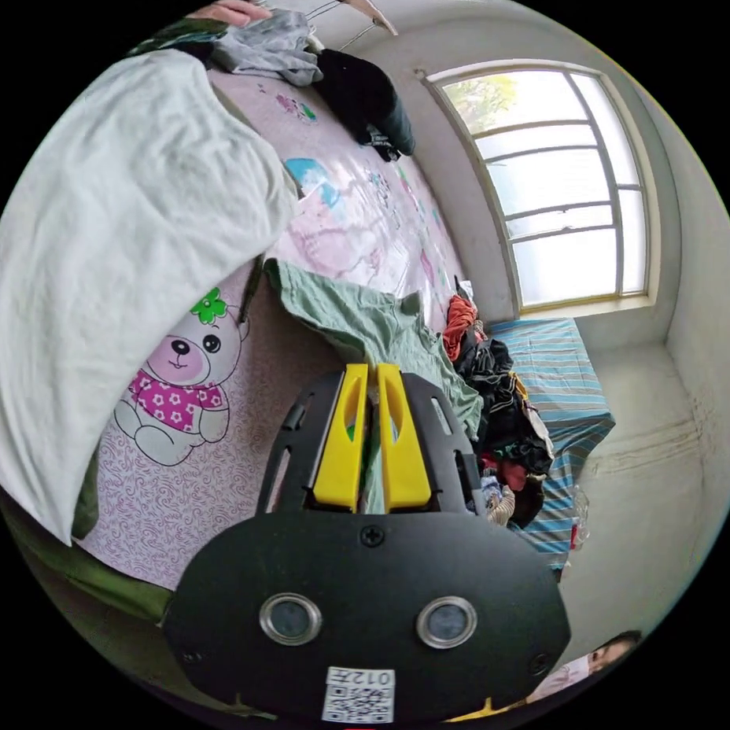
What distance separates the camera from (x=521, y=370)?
1.85 metres

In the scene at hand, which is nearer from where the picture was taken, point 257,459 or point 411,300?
point 257,459

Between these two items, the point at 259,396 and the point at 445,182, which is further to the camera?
the point at 445,182

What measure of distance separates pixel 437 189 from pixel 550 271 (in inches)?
65.07

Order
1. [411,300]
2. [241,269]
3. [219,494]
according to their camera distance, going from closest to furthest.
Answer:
[219,494] → [241,269] → [411,300]

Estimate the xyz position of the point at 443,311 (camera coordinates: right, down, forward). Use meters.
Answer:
(0.380, -0.262, 1.020)

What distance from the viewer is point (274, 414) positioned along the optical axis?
0.786 feet

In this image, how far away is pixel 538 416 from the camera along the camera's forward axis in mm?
1211

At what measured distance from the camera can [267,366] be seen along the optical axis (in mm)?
243

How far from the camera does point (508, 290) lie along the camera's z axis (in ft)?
7.22

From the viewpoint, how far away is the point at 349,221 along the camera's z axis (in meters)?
0.44

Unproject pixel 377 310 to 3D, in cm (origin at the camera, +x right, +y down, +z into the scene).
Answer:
(2.5, -10.3, 41.2)

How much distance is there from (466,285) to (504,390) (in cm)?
101.7

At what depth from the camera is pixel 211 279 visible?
0.508 feet

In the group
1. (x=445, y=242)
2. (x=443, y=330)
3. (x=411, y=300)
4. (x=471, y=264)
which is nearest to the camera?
(x=411, y=300)

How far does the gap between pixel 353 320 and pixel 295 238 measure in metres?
0.16

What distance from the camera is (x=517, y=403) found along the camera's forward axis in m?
1.22

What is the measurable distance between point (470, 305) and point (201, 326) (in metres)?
1.22

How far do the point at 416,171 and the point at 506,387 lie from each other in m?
1.77

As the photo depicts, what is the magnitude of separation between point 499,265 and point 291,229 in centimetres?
253.5

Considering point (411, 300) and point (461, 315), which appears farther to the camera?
point (461, 315)

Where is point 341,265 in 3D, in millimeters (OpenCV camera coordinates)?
(-44, -189, 395)

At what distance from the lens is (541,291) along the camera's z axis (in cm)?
220.3
